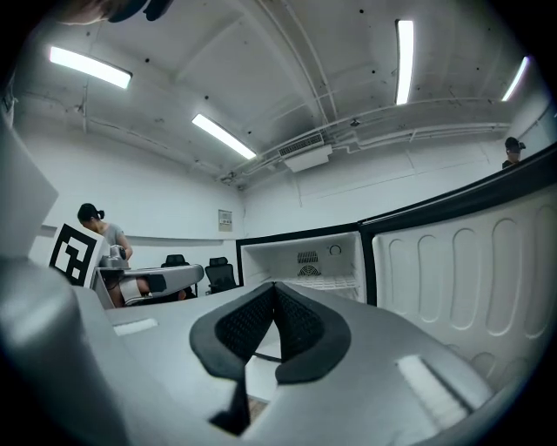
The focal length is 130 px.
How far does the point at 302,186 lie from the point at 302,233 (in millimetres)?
2988

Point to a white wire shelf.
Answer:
(336, 282)

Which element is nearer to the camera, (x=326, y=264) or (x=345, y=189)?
(x=326, y=264)

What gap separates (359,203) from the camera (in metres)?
2.498

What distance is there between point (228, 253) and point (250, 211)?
55.41 inches

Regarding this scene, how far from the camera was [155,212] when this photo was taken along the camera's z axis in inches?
79.06

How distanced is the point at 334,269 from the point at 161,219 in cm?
299.1

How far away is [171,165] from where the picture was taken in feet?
7.744

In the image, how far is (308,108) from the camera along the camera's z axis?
198.4cm

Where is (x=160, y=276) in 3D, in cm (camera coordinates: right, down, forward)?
(-13.8, 6.6, 11.8)

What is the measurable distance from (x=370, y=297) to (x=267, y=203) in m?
3.513

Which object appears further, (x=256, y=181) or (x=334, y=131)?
(x=256, y=181)

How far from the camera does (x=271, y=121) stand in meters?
2.256

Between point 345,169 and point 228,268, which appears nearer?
point 228,268

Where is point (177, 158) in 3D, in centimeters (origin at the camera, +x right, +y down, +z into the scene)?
(-226.6, -142.6, 240.6)

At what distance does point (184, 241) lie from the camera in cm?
246.4

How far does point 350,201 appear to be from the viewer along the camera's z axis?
2.601 m

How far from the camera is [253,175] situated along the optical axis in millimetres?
3931
